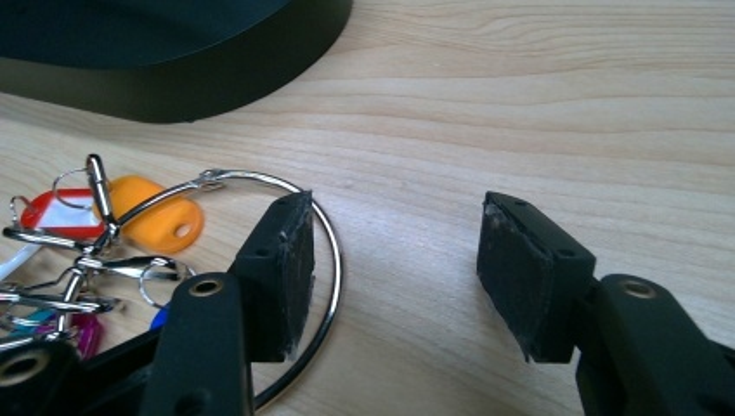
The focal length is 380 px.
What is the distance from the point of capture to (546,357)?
0.239 feet

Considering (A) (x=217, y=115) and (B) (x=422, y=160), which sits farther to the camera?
(A) (x=217, y=115)

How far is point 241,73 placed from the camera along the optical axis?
0.496 ft

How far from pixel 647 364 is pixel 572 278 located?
1.9cm

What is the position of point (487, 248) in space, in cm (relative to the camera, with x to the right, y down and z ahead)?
(3.0, 1.0, 9.2)

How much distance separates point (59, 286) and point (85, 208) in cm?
2.9

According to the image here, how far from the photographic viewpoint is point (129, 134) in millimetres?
167

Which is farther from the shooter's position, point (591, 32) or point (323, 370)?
point (591, 32)

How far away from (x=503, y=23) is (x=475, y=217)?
0.328 feet

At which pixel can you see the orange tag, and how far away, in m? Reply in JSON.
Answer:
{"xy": [162, 212], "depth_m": 0.135}

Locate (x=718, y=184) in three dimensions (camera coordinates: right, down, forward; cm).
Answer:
(10.6, -0.7, 11.2)

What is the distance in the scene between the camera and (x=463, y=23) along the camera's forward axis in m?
0.170

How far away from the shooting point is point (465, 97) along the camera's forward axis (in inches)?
5.76

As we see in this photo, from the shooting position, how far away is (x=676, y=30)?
14.7 cm

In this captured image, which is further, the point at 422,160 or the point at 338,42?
the point at 338,42

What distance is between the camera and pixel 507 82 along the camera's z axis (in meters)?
0.147

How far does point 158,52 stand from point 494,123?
0.176m

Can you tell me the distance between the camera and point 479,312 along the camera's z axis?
0.104 meters
